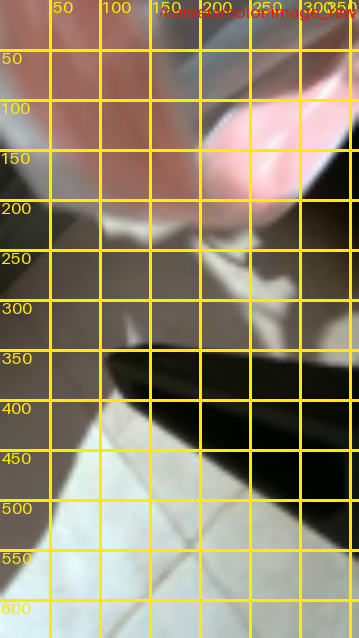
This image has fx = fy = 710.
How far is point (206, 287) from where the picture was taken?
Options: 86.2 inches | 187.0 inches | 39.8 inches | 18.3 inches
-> 18.3 inches
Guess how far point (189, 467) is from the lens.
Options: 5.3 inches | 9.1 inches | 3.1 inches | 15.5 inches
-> 15.5 inches
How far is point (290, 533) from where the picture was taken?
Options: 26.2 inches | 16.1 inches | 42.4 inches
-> 16.1 inches
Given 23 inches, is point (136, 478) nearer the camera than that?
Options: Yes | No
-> Yes
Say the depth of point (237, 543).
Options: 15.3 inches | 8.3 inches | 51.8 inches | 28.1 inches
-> 15.3 inches
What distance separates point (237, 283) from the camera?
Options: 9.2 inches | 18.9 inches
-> 18.9 inches
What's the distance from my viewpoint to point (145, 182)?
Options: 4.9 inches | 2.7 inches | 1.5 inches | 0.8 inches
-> 4.9 inches
